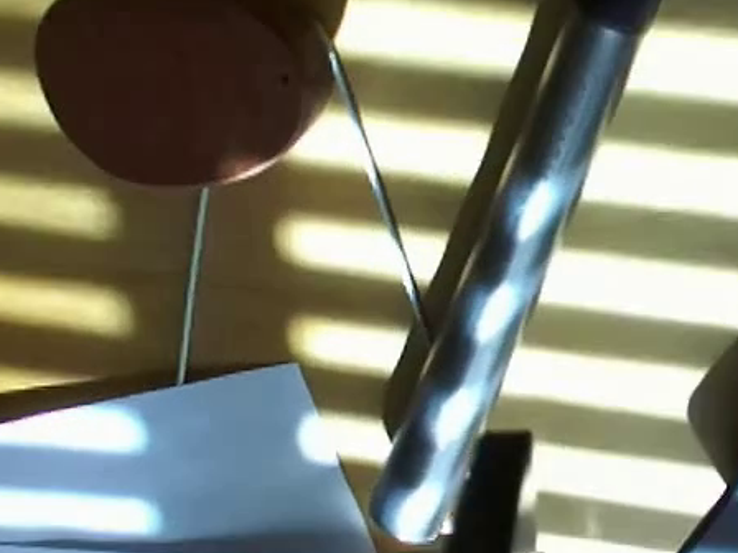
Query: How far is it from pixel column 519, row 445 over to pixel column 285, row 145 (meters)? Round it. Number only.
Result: 0.17
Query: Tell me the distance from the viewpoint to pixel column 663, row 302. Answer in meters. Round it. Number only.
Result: 0.31
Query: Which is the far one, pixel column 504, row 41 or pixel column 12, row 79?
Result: pixel column 12, row 79
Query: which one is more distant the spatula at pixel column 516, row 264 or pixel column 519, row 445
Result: spatula at pixel column 516, row 264
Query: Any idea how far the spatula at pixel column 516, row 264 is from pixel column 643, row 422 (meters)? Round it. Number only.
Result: 0.07
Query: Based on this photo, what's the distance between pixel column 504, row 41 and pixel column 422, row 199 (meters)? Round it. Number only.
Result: 0.05
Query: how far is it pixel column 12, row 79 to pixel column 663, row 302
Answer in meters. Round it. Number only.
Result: 0.18
